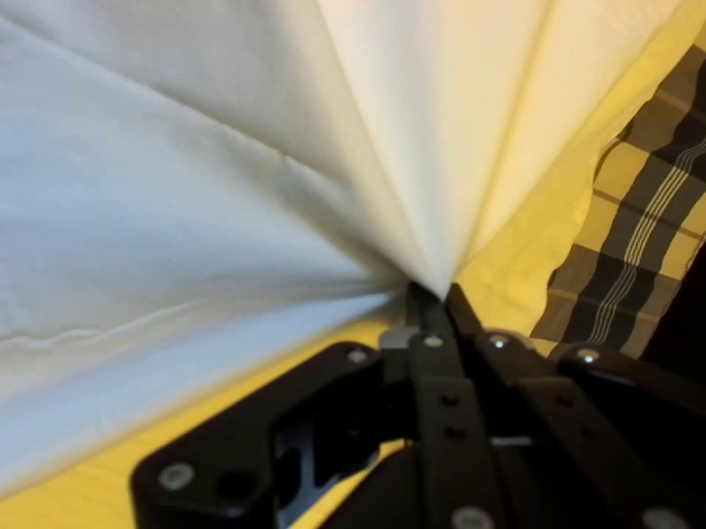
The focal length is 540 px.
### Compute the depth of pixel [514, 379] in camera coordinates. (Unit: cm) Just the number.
11.0

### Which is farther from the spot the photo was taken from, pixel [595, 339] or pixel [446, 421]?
pixel [595, 339]

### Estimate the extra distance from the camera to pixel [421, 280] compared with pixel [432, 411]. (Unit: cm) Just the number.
7.2

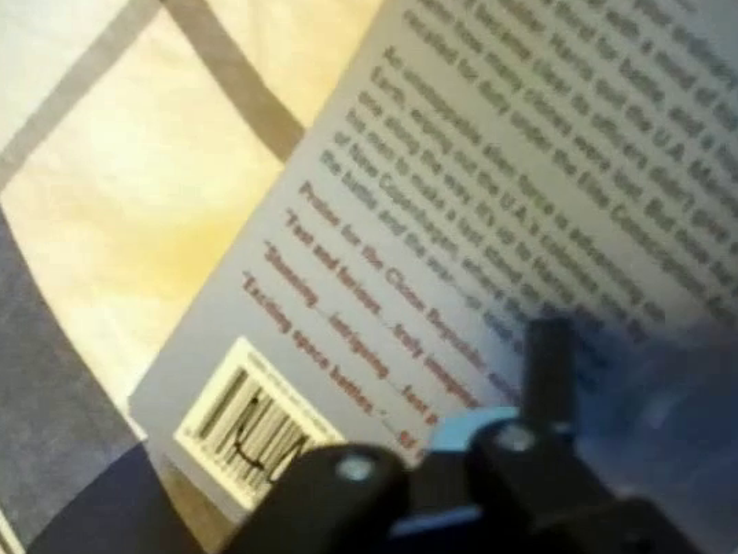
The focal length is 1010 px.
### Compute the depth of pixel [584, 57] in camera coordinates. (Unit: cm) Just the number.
15.0

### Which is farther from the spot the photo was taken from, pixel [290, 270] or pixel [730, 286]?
pixel [290, 270]

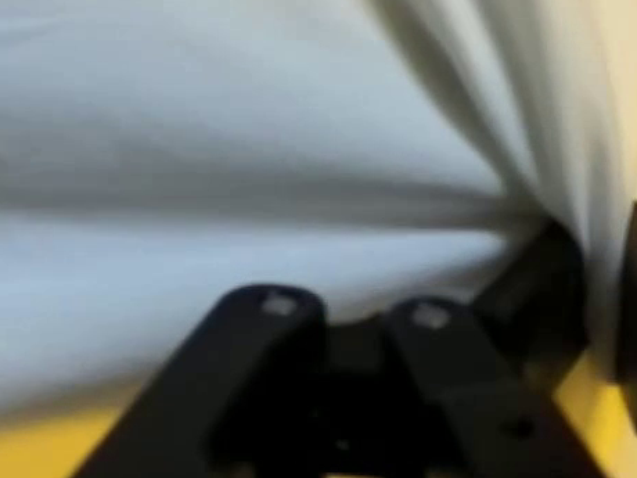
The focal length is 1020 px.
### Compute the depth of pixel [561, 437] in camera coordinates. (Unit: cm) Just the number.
9.6

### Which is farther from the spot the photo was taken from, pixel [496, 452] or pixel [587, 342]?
pixel [587, 342]

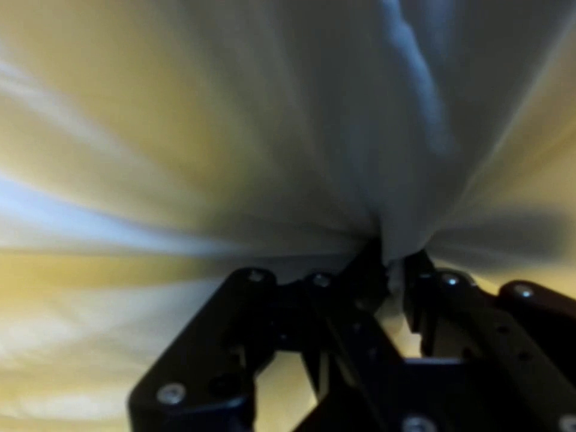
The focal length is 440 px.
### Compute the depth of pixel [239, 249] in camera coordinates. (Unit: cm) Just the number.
14.6

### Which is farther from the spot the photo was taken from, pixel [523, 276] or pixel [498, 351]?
pixel [523, 276]

